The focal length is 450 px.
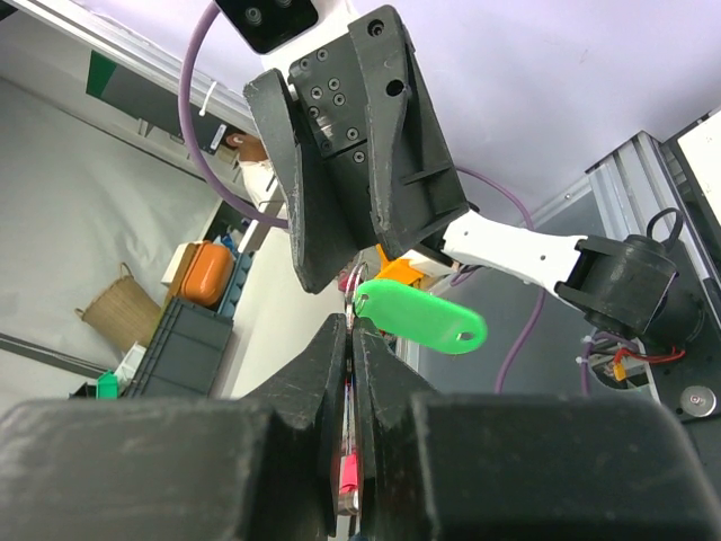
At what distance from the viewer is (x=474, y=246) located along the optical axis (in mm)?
535

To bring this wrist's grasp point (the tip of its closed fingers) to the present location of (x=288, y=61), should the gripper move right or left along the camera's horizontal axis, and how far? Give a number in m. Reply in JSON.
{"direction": "left", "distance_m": 0.033}

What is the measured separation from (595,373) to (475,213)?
23.5cm

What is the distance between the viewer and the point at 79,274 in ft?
7.822

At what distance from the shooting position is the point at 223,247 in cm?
250.7

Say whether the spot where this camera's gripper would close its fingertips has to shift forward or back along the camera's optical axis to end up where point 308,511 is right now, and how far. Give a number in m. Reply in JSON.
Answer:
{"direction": "back", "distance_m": 0.088}

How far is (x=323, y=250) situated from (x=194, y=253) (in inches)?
96.66

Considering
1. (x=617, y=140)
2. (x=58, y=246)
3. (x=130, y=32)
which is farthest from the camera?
(x=58, y=246)

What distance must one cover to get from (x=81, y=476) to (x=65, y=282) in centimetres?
276.0

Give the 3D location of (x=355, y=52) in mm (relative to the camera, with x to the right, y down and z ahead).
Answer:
(-1, -103, 210)

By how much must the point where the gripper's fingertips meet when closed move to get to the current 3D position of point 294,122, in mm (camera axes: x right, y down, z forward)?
(-27, -88, 59)

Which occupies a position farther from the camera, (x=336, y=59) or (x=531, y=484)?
(x=336, y=59)

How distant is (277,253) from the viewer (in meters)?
2.817

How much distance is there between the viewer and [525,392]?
0.600 m

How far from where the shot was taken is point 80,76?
2.678 meters

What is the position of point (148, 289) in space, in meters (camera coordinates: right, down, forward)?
(-1.212, 0.116, 2.549)

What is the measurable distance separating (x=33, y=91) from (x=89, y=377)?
1.888m

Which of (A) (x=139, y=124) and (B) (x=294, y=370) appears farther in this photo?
(A) (x=139, y=124)

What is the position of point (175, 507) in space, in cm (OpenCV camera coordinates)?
(-1.2, 1.6, 2.9)

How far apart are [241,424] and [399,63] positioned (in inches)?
7.34

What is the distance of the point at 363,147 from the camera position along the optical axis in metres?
0.221

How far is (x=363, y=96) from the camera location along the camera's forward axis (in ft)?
0.701

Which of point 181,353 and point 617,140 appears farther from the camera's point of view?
point 181,353

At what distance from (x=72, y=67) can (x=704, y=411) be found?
3.348m

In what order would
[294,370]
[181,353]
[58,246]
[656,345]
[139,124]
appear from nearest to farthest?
[294,370], [656,345], [181,353], [58,246], [139,124]

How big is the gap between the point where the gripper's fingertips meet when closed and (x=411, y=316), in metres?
0.021

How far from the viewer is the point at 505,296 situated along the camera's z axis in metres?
0.718
